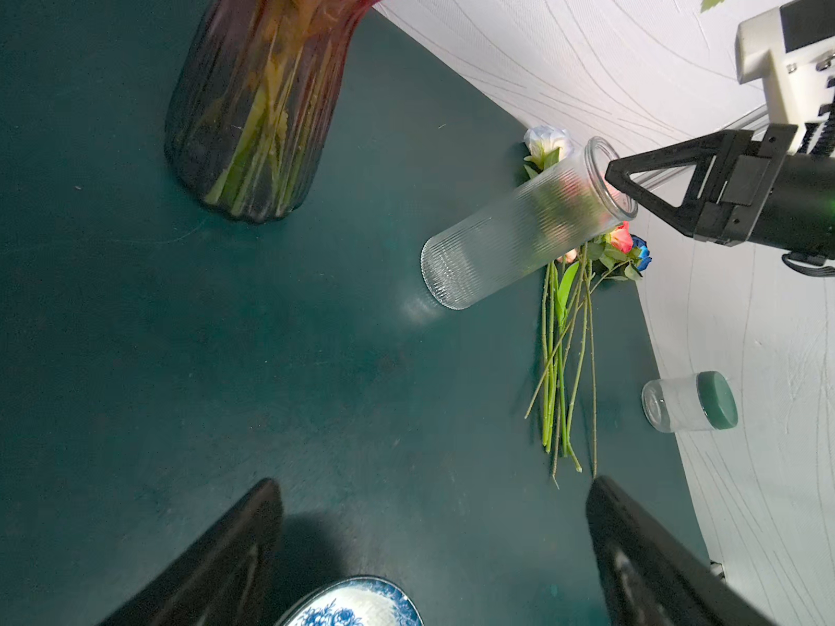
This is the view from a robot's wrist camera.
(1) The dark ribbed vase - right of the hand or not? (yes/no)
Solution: no
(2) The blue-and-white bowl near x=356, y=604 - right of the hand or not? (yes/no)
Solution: no
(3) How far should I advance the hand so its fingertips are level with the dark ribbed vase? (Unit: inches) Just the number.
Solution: 6.9
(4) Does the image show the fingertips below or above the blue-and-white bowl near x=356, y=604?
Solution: above
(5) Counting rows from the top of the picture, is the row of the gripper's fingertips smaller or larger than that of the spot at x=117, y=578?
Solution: smaller
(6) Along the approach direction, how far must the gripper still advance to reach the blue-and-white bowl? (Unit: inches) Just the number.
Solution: 2.2
